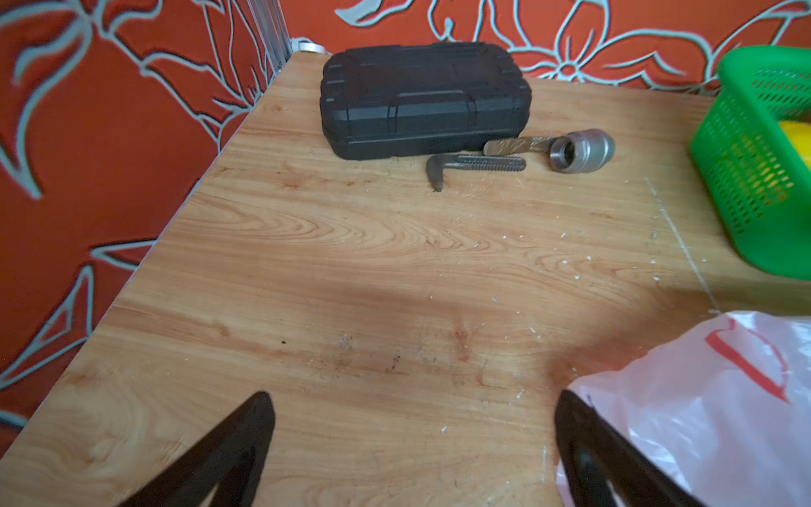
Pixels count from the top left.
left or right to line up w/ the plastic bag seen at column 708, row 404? right
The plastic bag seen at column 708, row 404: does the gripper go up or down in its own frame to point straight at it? down
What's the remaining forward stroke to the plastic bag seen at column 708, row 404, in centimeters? 4.5
